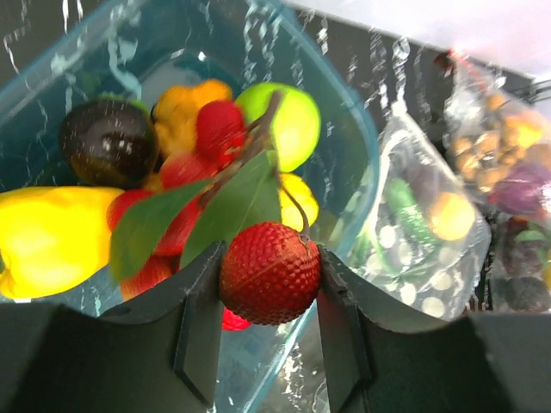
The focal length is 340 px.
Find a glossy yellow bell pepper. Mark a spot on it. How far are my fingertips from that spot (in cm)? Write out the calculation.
Where the fingertips would meet: at (272, 253), depth ~ 14.9 cm
Glossy yellow bell pepper: at (43, 237), depth ~ 19.5 cm
Ahead = object depth - fingertip depth = 19.5 - 14.9 = 4.6 cm
Right of the fingertips ~ -13.5 cm
Down from the fingertips ~ -0.3 cm
Total distance = sqrt(ahead**2 + right**2 + down**2) = sqrt(4.6**2 + (-13.5)**2 + (-0.3)**2) = 14.3 cm
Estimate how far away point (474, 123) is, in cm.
46.6
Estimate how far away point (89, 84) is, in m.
0.255
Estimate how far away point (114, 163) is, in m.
0.227
